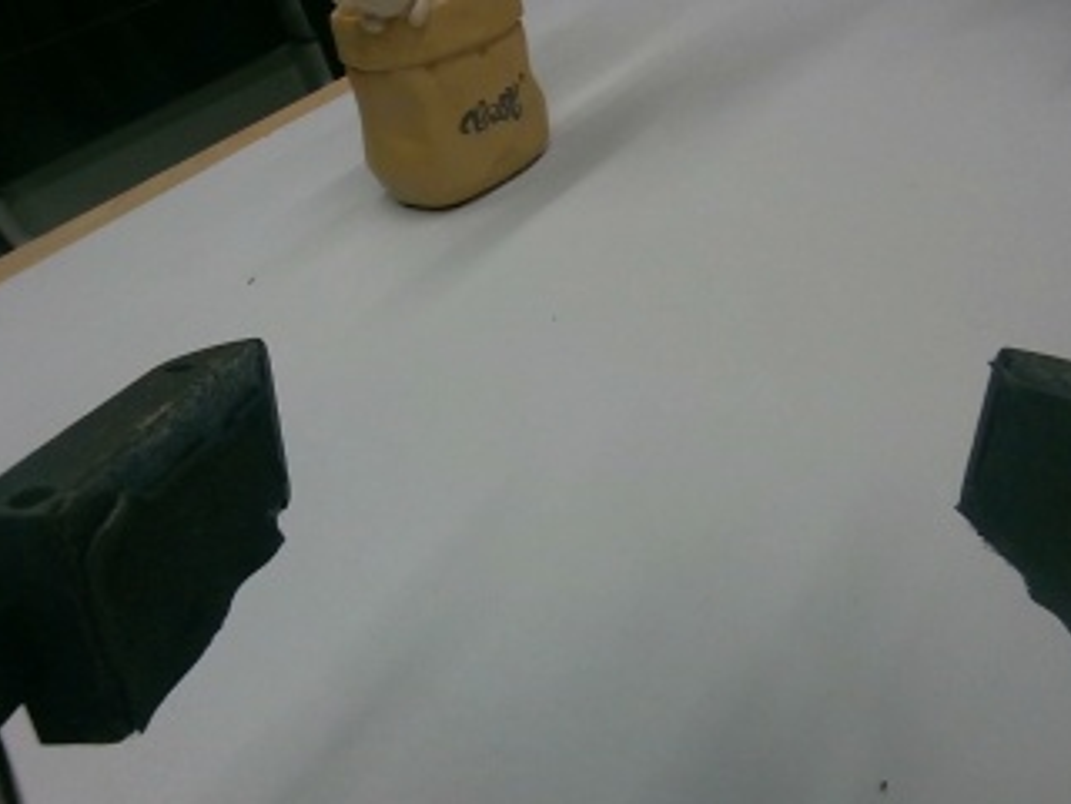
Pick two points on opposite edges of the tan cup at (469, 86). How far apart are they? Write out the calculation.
Actual size: about 7.6 cm
Edge pixels: (358, 112), (534, 72)
Size in the image = sqrt((534 - 358)^2 + (112 - 72)^2) = 180 px
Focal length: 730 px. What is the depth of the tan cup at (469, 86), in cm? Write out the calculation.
Distance from the camera = focal length * actual size / size in the image = 730 * 7.6 / 180 = 30.8 cm
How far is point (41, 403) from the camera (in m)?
0.269
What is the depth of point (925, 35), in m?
0.359
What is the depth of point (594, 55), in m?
0.429
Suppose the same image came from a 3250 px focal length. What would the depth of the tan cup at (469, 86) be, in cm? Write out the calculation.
Distance from the camera = focal length * actual size / size in the image = 3250 * 7.6 / 180 = 137.2 cm
